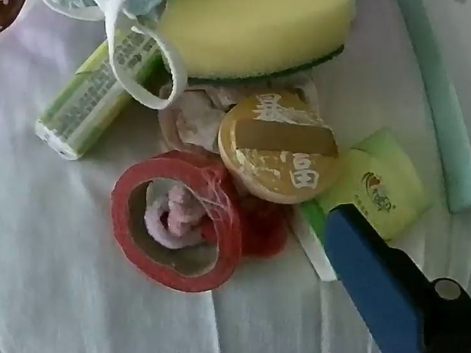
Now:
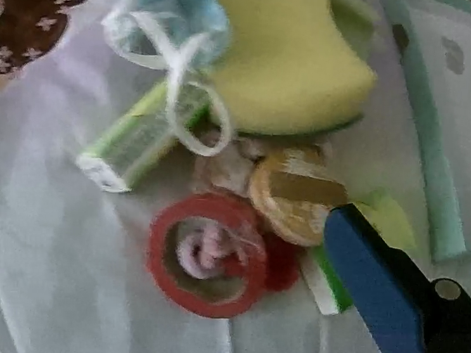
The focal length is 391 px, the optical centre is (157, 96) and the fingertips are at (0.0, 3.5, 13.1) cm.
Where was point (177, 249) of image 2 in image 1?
[144, 217]
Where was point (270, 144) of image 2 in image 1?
[241, 90]
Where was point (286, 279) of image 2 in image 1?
[273, 243]
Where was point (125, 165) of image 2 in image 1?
[70, 127]
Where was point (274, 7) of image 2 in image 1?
out of view
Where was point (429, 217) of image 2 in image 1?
[441, 158]
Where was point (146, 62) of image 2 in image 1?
[84, 15]
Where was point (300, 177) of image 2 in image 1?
[276, 124]
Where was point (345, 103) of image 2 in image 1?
[318, 33]
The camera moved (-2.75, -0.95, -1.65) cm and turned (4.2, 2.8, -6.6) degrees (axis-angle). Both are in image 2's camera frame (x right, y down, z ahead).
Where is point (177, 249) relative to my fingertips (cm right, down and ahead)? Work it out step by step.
Same point in image 1: (144, 217)
Lens distortion: small
With the camera's turn undone = (144, 217) rotated by (-4.2, -2.8, 6.6) degrees = (108, 246)
Shift in x = 108 - 177 = -69 px
Pixels from centre = 108 - 157 = -49 px
Depth = (focal length × move right - pixels from centre × move ahead) / shift = (391 × (-2.75) - (-49) × (-1.65)) / (-69) = (-1075.25 - 80.85) / (-69) = -1156.1 / (-69) = 16.8 cm
Right of the camera ≈ 0.9 cm
Down from the camera ≈ 7.0 cm
Offset = (right, down, depth) - fingertips = (0.9, 7.0, 16.8) - (0.0, 3.5, 13.1) = (0.9, 3.5, 3.7) cm
Between the fingers? no
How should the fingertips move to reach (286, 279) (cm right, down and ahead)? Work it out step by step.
Same point in image 1: (273, 243)
Lens distortion: too large to triangulate
Depth ≈ 15.9 cm
Right of the camera ≈ 6.0 cm
Down from the camera ≈ 8.4 cm
Offset = (right, down, depth) - fingertips = (6.0, 8.4, 15.9) - (0.0, 3.5, 13.1) = (6.0, 4.9, 2.8) cm
Between the fingers? no
